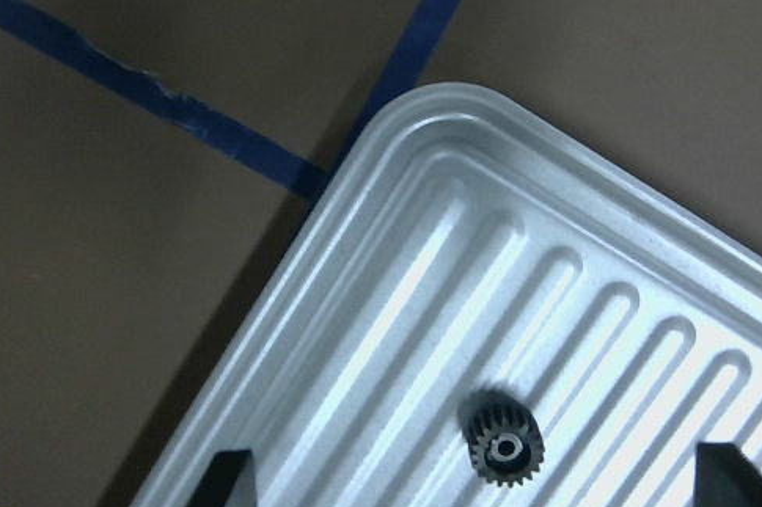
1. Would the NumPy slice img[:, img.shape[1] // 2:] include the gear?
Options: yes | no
yes
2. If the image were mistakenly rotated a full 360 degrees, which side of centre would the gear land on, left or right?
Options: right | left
right
